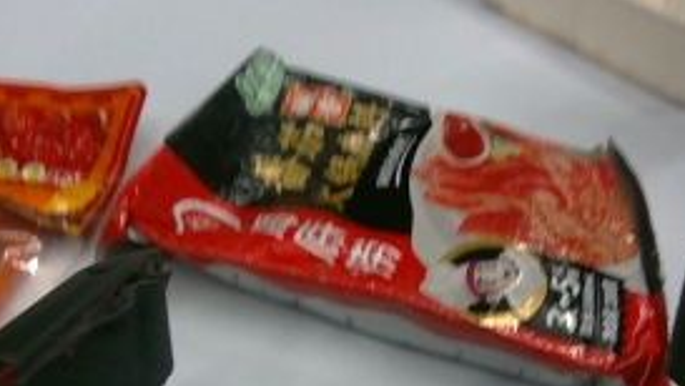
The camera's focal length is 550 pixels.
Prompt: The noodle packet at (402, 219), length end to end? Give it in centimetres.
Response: 19.2 centimetres

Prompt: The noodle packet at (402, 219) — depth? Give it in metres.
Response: 0.216 metres

